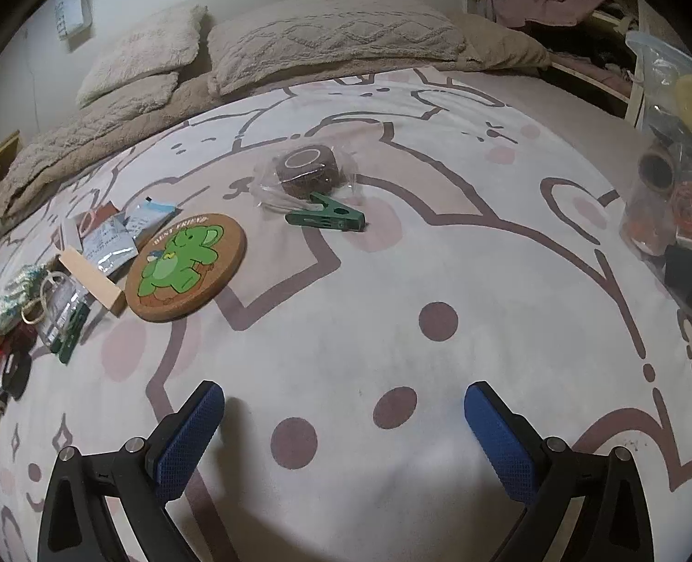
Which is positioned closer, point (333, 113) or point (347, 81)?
point (333, 113)

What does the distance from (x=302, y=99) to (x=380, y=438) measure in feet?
1.587

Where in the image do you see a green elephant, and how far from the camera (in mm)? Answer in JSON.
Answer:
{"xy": [187, 267], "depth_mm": 164}

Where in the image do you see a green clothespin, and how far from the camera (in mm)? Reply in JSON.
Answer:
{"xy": [327, 216], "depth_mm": 178}

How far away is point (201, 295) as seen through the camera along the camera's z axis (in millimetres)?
149

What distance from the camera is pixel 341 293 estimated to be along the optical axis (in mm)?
145

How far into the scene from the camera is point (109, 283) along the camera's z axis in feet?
0.498

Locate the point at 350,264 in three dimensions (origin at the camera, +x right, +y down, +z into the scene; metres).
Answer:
(0.003, -0.009, 0.158)

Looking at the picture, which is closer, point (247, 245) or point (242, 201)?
point (247, 245)

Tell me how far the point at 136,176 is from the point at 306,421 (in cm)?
40.3

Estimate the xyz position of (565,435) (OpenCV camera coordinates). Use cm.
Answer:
(9.6, 6.4, 8.2)

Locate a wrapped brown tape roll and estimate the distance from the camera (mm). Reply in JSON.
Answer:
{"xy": [309, 168], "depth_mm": 194}

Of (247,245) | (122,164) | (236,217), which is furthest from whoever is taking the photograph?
(122,164)

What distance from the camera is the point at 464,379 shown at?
107 millimetres

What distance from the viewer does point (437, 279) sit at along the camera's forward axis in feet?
0.474

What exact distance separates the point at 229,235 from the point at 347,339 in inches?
4.36

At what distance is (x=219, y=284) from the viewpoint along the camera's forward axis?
156 millimetres

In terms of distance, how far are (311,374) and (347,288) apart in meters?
0.049

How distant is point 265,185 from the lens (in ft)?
0.732

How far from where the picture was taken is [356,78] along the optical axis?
18.78 inches
